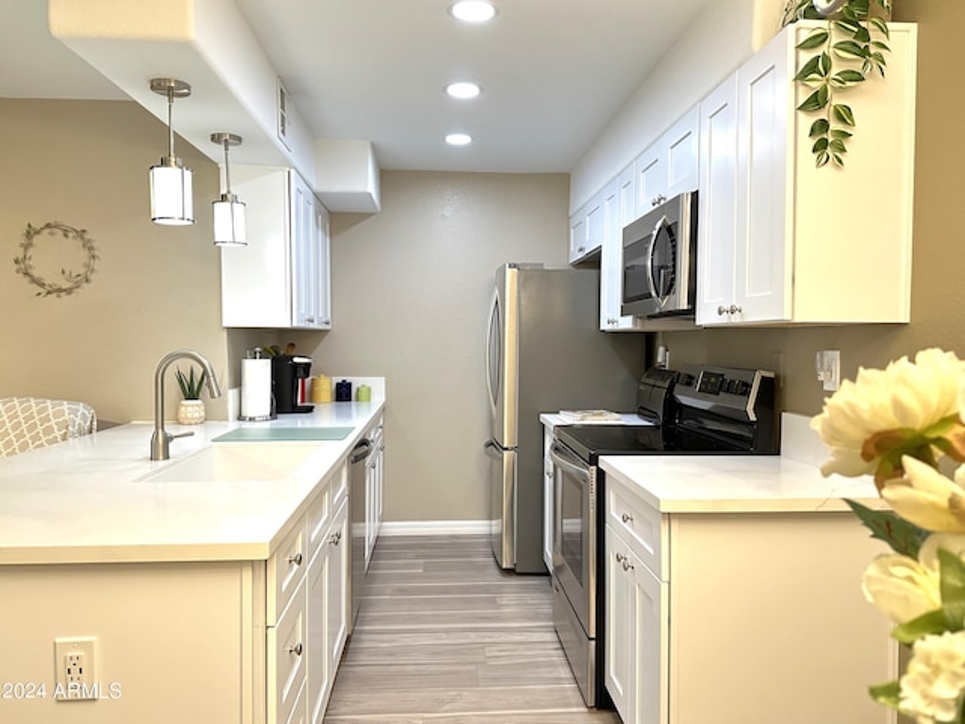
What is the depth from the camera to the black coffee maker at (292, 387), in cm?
374.0
